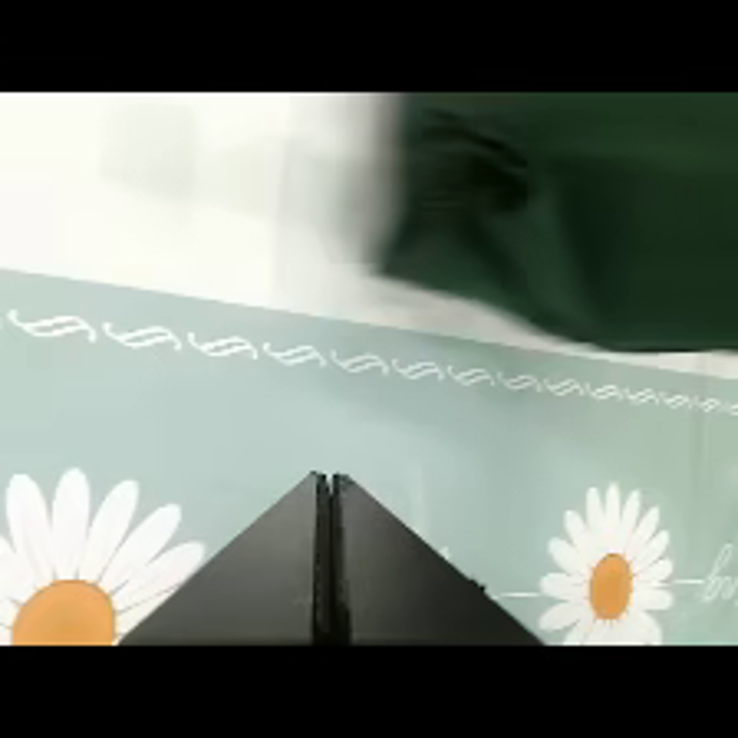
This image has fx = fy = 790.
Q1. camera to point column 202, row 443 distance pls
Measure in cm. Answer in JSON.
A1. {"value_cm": 32.4}

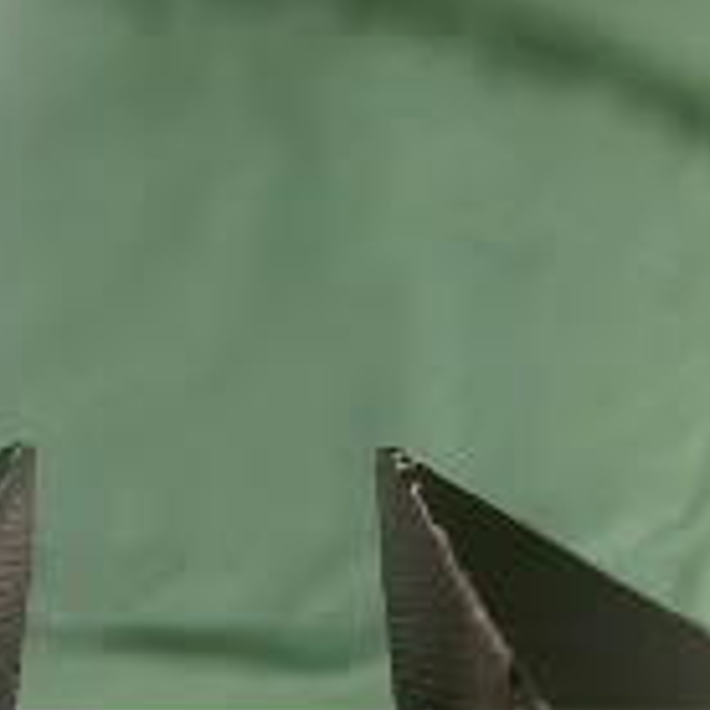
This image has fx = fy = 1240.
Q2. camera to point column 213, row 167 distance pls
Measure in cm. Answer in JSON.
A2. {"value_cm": 28.0}

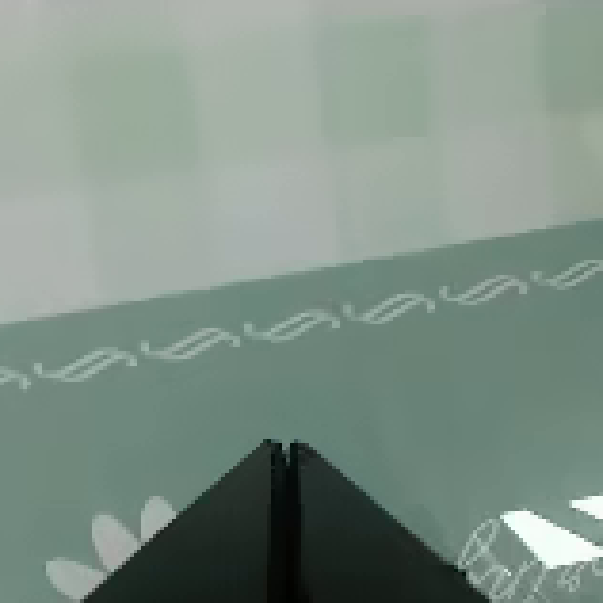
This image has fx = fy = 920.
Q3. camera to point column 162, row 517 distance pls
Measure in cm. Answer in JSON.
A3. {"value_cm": 31.6}

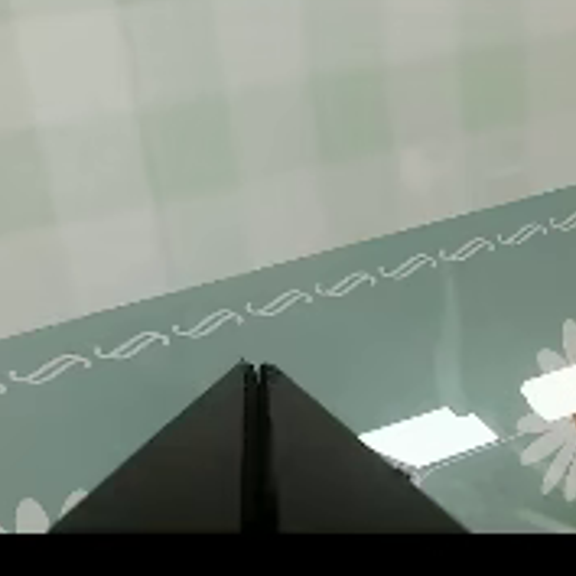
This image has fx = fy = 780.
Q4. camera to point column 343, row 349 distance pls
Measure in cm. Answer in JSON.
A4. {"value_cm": 37.6}

